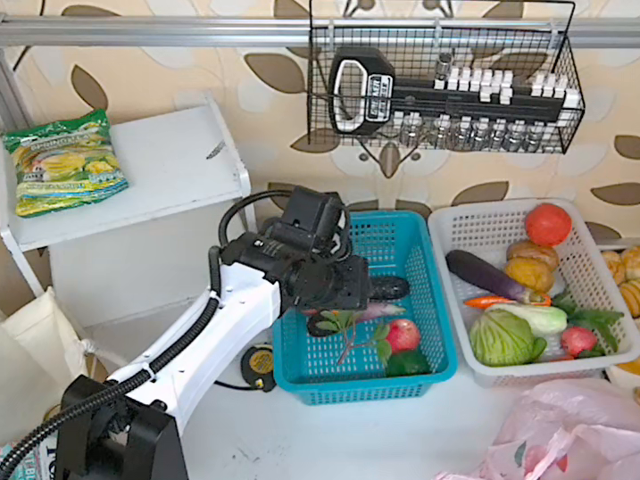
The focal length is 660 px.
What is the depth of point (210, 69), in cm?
99.6
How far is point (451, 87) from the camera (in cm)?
83.4
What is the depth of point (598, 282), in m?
1.050
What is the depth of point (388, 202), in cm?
118.7
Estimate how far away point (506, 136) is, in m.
0.893
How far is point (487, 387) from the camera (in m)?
1.000
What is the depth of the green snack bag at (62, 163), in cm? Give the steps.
Endpoints: (10, 176), (114, 150)
True size ≈ 12.7 cm
Apparent size = √((114 − 10)² + (176 − 150)²) = 107 px
Depth = focal length × true size / apparent size = 660 × 12.7 / 107 = 78.3 cm
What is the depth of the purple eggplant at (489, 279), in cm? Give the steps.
Endpoints: (445, 254), (533, 304)
True size ≈ 17.9 cm
Apparent size = √((533 − 445)² + (304 − 254)²) = 101 px
Depth = focal length × true size / apparent size = 660 × 17.9 / 101 = 117.0 cm
